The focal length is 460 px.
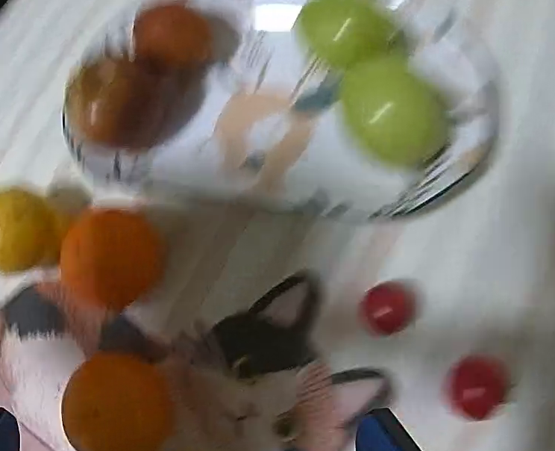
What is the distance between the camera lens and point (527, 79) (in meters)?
0.26

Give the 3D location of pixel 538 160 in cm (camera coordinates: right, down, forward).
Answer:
(15.9, -4.4, 24.6)

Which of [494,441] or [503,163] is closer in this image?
[494,441]

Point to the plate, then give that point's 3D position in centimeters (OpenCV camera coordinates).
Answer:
(479,137), at (11.0, -4.9, 22.9)

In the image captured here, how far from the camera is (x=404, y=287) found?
9.57 inches

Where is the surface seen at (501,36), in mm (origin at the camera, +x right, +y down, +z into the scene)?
(159, -132, 274)

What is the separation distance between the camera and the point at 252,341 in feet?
0.82

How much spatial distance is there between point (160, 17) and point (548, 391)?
1.026 ft

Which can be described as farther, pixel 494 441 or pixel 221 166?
pixel 221 166

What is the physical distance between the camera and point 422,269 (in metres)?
0.24

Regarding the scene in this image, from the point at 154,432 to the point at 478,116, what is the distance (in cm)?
24.2

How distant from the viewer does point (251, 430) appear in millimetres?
236

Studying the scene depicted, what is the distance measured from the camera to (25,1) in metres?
0.41

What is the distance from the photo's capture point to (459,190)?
0.25 m

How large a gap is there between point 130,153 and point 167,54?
0.07 metres

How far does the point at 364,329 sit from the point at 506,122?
155 mm

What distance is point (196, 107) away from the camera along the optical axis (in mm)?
297

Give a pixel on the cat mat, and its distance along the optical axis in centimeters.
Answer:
(248, 399), 24.2 centimeters

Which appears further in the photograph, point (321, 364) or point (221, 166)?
point (221, 166)
